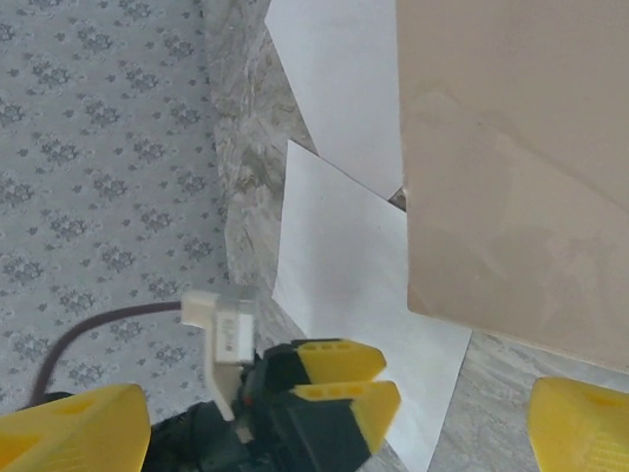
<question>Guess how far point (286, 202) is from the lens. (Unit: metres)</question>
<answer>0.547 metres.</answer>
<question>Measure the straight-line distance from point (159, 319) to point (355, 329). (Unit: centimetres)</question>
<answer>45.8 centimetres.</answer>
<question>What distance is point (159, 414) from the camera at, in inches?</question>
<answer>31.1 inches.</answer>
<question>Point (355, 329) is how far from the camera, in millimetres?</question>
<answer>443 millimetres.</answer>
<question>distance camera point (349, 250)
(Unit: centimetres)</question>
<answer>43.5 centimetres.</answer>
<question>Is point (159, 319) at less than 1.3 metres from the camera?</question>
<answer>Yes.</answer>
